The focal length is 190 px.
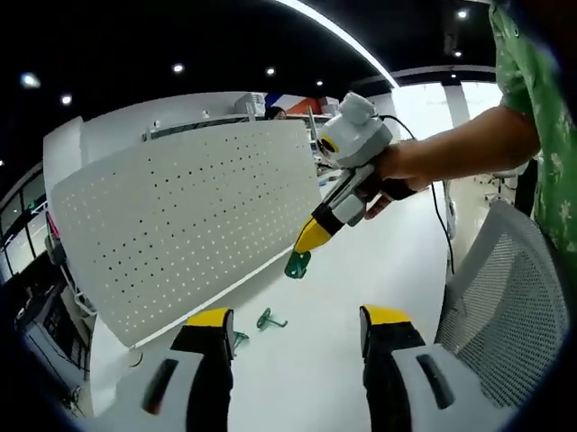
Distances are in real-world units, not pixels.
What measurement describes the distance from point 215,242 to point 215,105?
125.62 inches

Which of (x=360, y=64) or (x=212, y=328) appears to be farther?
(x=360, y=64)

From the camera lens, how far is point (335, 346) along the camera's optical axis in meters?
0.225

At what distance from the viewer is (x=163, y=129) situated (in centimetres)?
162.3

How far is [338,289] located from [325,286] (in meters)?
0.028

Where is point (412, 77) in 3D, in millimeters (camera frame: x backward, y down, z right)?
(-3339, -3929, 3280)

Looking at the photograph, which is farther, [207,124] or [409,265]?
[207,124]

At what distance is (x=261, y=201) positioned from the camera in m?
0.472

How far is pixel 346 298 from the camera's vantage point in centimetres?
31.4

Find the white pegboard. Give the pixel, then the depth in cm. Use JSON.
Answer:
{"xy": [186, 224], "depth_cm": 33.9}

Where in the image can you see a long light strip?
(339, 34)

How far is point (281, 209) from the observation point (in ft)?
1.713

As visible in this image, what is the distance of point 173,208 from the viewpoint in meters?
0.317

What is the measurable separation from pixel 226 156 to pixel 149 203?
199 millimetres

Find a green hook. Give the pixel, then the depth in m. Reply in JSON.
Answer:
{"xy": [296, 264], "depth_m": 0.232}

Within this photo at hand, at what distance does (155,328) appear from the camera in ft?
0.905

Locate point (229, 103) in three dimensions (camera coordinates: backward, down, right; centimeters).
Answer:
(-278.5, -208.6, -113.6)

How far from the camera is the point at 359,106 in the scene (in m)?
0.167

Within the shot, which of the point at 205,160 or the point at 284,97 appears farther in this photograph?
the point at 284,97

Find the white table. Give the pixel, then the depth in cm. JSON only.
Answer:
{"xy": [361, 262], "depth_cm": 40.5}

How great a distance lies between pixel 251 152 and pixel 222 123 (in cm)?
252.3
